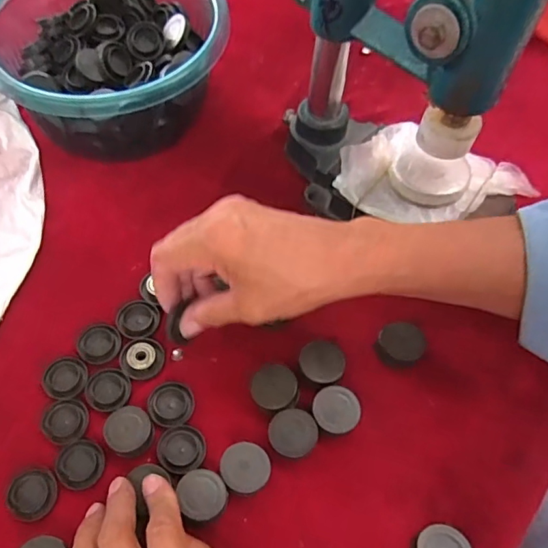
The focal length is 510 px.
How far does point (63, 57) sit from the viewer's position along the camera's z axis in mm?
485

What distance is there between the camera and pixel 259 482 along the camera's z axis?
31.5 cm

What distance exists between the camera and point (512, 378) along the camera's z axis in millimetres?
380

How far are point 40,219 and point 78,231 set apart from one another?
0.033 m

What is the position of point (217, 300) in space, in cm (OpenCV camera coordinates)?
(-3.9, 2.0, 33.4)

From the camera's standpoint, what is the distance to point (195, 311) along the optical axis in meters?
0.345

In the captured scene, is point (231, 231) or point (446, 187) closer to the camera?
point (231, 231)

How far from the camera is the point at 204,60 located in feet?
1.446

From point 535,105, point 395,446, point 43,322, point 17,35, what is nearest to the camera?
point 395,446

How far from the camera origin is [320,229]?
0.320 meters

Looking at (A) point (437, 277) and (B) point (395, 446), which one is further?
(B) point (395, 446)

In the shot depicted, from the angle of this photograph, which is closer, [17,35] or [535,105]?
[17,35]

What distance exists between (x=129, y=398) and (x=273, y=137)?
28.8cm

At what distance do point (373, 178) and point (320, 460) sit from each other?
9.10 inches

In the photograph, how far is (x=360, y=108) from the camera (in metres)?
0.541

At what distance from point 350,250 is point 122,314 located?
7.22 inches

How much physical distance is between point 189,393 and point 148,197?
194mm

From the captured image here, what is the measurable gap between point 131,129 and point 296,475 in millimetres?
321

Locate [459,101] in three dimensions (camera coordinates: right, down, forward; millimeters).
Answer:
(113, -104, 354)

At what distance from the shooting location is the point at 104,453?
329mm

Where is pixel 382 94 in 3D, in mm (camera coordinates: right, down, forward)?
(103, -172, 552)

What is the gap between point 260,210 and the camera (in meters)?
0.322

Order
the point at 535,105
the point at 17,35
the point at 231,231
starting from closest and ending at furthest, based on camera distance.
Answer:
the point at 231,231, the point at 17,35, the point at 535,105
